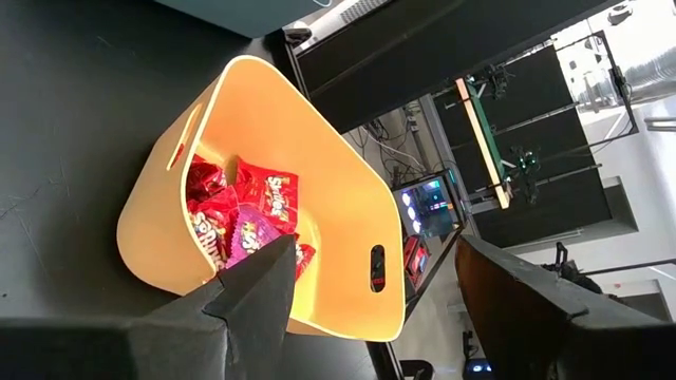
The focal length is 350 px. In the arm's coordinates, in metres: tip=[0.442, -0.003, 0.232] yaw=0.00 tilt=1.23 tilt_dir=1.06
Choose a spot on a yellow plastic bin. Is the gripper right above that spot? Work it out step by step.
Yellow plastic bin: at (306, 190)
Spot straight below the gripper: (67, 340)
Gap right in the image ≈ 0.171 m
Gap up in the image ≈ 0.200 m
Image right, in the arm's axes = (cos(yaw), sin(yaw)) = (cos(0.00), sin(0.00)) = (1.000, 0.000)
Image up, in the arm's axes = (-sin(yaw), cos(yaw)) = (0.000, 1.000)
Move = gap right × image right + gap up × image up = 0.171 × (1.000, 0.000) + 0.200 × (0.000, 1.000) = (0.171, 0.200) m
Target = tip + move = (0.442, -0.003) + (0.171, 0.200) = (0.613, 0.197) m
Distance to move = √(0.171² + 0.200²) = 0.263 m
Lined up (within 0.02 m)? 0.263 ≥ 0.02, so no
